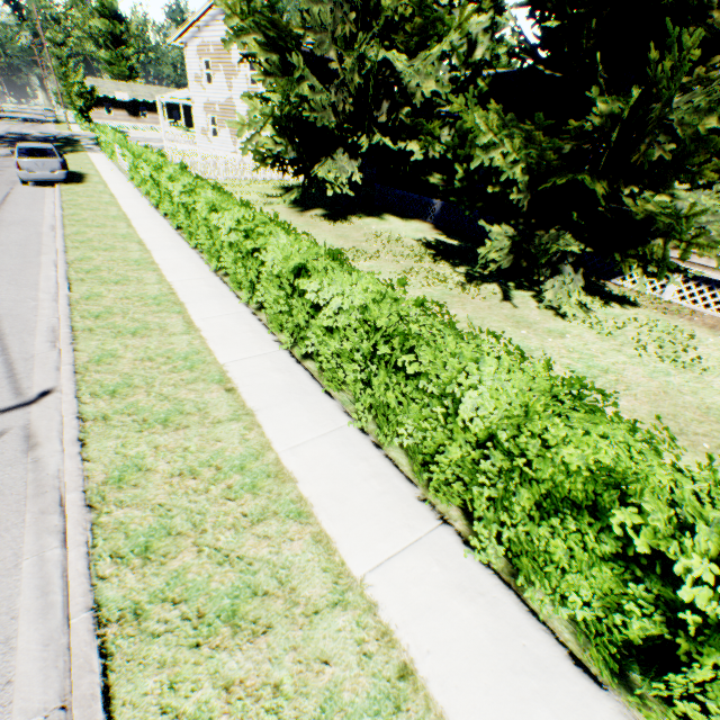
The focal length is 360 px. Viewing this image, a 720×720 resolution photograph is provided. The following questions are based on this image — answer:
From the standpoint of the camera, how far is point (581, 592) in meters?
2.82

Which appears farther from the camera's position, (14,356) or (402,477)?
(14,356)

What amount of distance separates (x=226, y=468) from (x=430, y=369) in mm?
2608

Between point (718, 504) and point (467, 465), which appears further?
point (467, 465)

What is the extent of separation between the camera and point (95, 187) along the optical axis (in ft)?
56.9

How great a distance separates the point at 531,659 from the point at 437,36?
16.1 meters

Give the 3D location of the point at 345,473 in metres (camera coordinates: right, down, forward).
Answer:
(-0.17, 1.35, 4.30)

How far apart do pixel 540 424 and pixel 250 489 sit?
302 centimetres

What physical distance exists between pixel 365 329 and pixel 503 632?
10.9ft

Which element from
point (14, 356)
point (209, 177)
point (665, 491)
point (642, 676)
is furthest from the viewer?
point (209, 177)

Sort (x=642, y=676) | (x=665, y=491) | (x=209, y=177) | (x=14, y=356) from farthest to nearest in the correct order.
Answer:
(x=209, y=177)
(x=14, y=356)
(x=642, y=676)
(x=665, y=491)

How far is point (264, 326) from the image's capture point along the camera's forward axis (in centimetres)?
717

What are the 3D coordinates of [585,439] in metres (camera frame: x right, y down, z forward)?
(1.63, 0.57, 2.60)

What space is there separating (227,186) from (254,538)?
22689 mm

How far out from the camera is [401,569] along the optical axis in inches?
134

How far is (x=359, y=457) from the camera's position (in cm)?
453

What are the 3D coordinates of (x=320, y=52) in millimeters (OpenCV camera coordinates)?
(-1378, -10617, 12422)

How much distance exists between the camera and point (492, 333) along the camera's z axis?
3.98m

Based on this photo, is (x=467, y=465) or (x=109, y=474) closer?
(x=467, y=465)

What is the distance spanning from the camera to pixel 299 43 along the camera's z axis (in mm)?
13109

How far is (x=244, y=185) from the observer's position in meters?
22.7

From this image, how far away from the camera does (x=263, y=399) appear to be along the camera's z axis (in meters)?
5.29

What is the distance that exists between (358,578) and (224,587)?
3.86 ft
